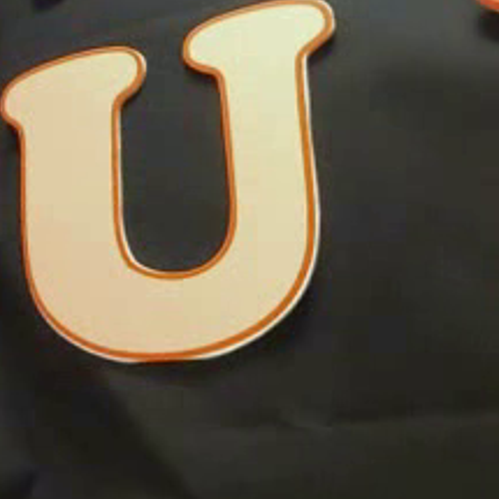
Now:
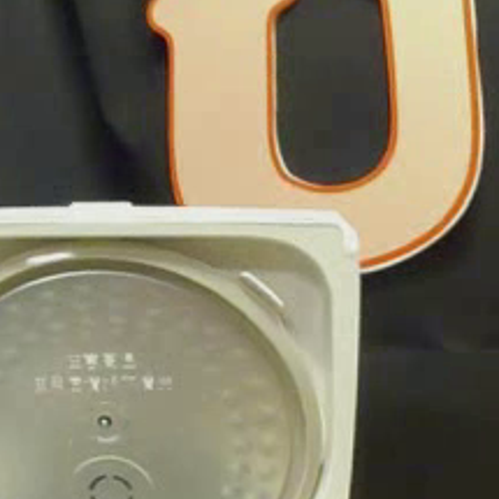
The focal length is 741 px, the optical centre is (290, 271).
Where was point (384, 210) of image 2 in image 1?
[226, 295]
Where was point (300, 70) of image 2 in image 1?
[144, 159]
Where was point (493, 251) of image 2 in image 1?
[336, 329]
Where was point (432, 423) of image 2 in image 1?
[295, 496]
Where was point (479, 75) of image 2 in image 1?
[313, 156]
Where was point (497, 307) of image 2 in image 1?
[346, 380]
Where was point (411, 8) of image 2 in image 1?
[247, 92]
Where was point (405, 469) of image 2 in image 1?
out of view
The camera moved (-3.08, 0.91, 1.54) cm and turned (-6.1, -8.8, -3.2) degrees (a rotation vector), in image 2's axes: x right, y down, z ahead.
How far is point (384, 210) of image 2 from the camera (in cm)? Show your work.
Match in image 1: (226, 295)
Lens distortion: too large to triangulate
Depth ≈ 57.1 cm
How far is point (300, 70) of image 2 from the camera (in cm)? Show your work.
Match in image 1: (144, 159)
Lens distortion: too large to triangulate
Depth ≈ 62.2 cm
